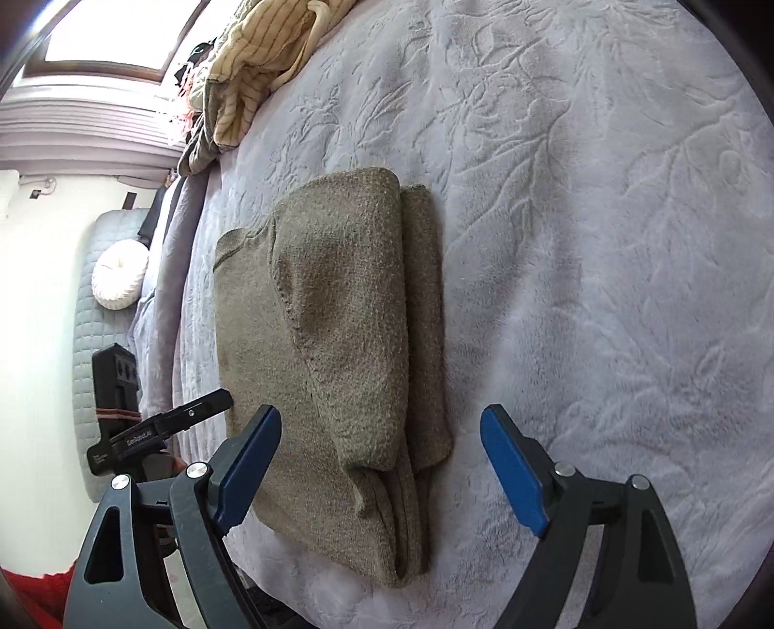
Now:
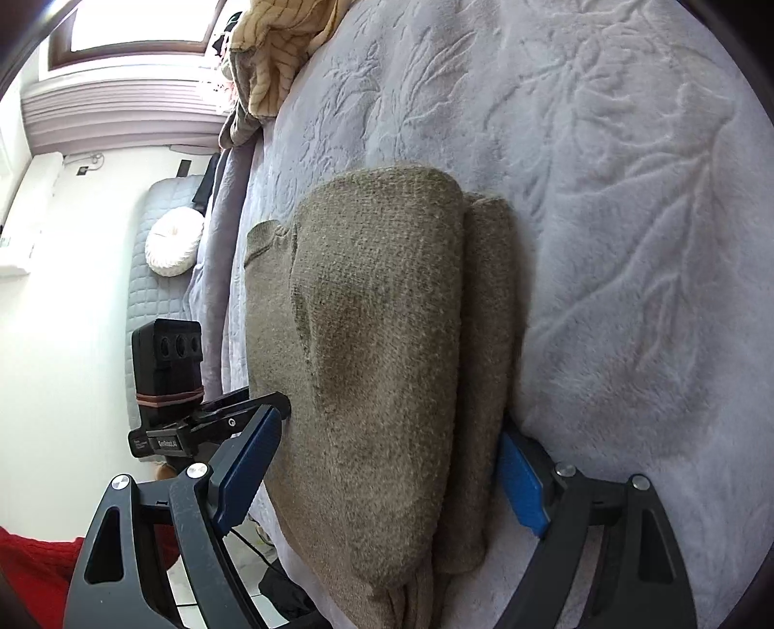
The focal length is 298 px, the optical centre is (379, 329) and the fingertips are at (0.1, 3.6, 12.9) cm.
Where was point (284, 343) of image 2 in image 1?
[260, 315]
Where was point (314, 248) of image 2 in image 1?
[297, 225]
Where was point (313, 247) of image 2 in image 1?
[296, 225]
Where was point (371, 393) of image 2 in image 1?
[345, 311]
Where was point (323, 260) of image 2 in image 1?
[307, 229]
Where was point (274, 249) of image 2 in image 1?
[245, 249]
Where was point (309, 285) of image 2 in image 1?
[295, 248]
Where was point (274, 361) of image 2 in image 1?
[249, 333]
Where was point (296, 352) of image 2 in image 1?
[273, 317]
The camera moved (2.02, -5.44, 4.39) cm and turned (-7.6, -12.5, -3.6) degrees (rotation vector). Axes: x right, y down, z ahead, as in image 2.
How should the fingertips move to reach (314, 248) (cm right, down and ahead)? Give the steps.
Match in image 1: (297, 225)
Lens distortion: too large to triangulate
Estimated depth ≈ 12.6 cm
Right of the camera ≈ -2.9 cm
Down from the camera ≈ -3.6 cm
From the fingertips = (right, down, depth) - fingertips = (-2.9, -3.6, 12.6) - (0.1, 3.6, 12.9) = (-3.0, -7.2, -0.3) cm
Between the fingers? no
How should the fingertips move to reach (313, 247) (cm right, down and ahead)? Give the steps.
Match in image 1: (296, 225)
Lens distortion: too large to triangulate
Estimated depth ≈ 12.6 cm
Right of the camera ≈ -2.9 cm
Down from the camera ≈ -3.7 cm
From the fingertips = (right, down, depth) - fingertips = (-2.9, -3.7, 12.6) - (0.1, 3.6, 12.9) = (-3.0, -7.3, -0.3) cm
Between the fingers? no
